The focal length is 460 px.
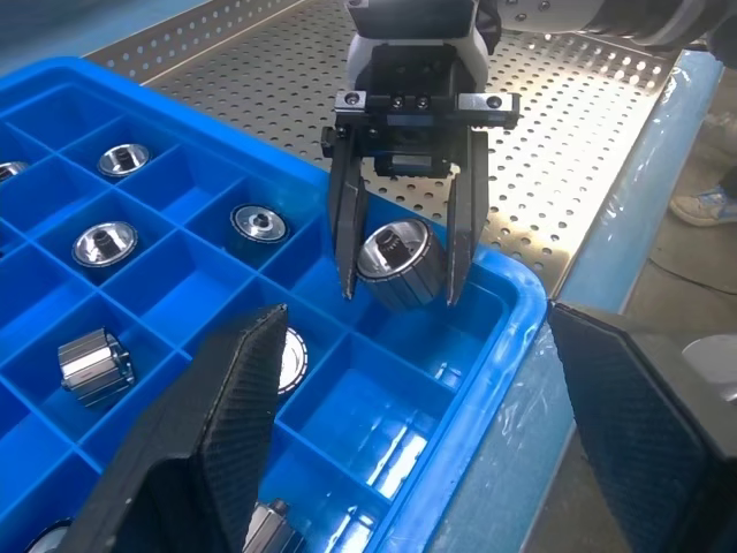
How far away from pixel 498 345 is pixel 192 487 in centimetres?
14.3

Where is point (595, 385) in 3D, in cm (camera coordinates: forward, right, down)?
(8.2, 4.2, 1.9)

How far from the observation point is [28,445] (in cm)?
19.9

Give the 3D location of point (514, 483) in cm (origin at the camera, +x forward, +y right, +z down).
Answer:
(20.6, 6.7, 9.2)

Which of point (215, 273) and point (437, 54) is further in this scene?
point (215, 273)

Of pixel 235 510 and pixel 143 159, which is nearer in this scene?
pixel 235 510

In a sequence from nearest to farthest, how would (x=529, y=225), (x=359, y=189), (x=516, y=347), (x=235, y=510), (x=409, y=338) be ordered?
1. (x=235, y=510)
2. (x=516, y=347)
3. (x=359, y=189)
4. (x=409, y=338)
5. (x=529, y=225)

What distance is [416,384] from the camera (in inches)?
7.70

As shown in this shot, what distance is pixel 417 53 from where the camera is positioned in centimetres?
19.0

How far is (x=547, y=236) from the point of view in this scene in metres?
0.303

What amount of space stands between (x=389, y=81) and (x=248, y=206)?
115 millimetres

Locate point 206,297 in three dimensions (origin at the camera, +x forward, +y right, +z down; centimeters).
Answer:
(24.7, -8.8, 0.8)

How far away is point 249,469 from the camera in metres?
0.076

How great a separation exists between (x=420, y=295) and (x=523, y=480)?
0.102 meters

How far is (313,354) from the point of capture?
224 millimetres

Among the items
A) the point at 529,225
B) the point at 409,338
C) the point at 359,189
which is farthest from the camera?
the point at 529,225

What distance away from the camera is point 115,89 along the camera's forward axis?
28.6 cm

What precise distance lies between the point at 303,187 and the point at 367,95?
6.2cm

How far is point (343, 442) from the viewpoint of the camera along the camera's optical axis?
0.663 ft

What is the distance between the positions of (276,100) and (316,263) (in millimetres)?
201

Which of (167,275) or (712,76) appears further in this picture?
(712,76)

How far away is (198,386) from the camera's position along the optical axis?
68 mm
